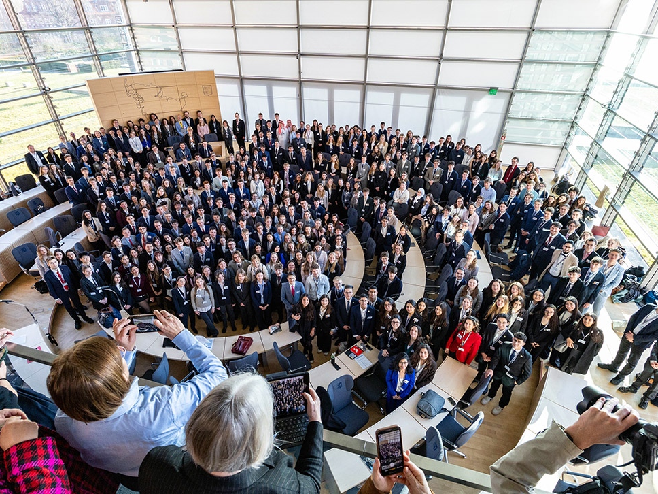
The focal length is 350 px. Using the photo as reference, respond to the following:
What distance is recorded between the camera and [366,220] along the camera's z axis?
31.3 feet

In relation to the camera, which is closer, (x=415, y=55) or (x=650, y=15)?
(x=650, y=15)

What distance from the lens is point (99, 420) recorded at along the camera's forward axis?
1.48 m

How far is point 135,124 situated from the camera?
13538mm

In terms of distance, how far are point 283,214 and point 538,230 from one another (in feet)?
20.3

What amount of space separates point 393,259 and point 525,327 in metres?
2.86

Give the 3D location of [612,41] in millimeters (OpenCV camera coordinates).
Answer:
(9209, -6668, 11347)

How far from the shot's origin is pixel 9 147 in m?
10.8

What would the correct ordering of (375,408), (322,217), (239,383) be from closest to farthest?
(239,383) → (375,408) → (322,217)

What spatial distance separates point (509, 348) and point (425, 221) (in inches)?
171

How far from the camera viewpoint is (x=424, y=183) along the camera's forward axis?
447 inches

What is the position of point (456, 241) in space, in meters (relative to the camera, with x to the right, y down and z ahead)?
(2.78, -0.11, 7.59)

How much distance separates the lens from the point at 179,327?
199cm

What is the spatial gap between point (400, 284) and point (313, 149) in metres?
8.45

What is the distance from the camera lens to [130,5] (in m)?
15.1

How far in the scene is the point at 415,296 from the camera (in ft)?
24.4

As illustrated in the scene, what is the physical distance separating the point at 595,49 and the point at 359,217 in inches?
404

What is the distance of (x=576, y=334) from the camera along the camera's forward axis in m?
5.65

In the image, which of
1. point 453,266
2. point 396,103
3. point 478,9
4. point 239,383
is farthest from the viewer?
point 396,103

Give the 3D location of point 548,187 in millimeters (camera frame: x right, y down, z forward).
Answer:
(8450, -2282, 13421)

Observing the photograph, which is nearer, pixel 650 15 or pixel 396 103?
pixel 650 15

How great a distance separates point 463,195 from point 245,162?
6832mm

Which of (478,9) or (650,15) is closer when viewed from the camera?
(650,15)
